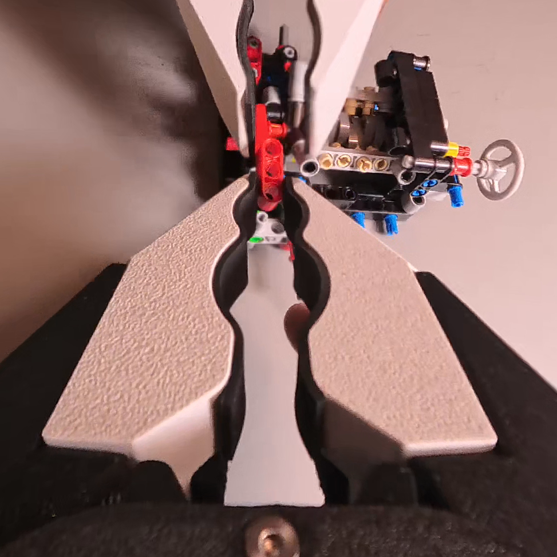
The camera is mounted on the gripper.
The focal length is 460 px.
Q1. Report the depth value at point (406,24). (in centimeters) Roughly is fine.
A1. About 25 cm.

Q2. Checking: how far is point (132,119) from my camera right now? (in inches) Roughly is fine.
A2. Estimated at 8 in.

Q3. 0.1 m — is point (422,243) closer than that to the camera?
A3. Nope

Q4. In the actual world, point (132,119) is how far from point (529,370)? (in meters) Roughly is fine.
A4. 0.18 m or so.

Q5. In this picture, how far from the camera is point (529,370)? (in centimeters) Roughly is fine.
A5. The depth is 8 cm.

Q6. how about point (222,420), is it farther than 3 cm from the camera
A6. Yep

